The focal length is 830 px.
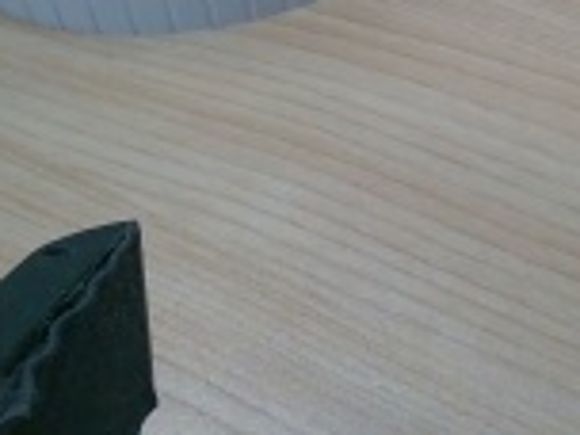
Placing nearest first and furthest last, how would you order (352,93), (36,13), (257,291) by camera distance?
(257,291), (352,93), (36,13)

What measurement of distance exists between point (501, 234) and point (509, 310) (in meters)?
0.019

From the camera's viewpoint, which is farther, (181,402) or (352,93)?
(352,93)

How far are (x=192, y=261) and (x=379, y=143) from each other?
1.97 inches

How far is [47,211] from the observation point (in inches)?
7.41

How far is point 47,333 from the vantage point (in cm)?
7.2

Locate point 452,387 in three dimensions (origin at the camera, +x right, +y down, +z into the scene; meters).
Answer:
(0.030, 0.031, 0.149)

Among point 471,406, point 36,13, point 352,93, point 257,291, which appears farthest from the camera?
point 36,13

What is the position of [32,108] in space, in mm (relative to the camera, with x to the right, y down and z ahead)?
(-61, -26, 210)

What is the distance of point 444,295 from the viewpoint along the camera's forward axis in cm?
16.2

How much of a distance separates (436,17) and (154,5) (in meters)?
0.073

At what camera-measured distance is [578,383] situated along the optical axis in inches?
5.76

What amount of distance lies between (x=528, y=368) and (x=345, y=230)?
0.048m

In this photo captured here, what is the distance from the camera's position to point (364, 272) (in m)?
0.168

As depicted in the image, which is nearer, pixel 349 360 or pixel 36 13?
pixel 349 360

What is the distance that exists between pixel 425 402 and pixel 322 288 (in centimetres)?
3.2

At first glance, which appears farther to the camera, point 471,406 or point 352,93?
point 352,93

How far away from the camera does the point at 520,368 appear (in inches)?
5.89

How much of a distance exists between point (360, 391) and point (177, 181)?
6.7cm

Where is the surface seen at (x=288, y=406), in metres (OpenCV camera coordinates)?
(0.000, 0.034, 0.151)

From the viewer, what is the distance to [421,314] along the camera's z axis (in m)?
0.159

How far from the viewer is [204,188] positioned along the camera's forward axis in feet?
0.614

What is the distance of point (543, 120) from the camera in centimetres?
18.8
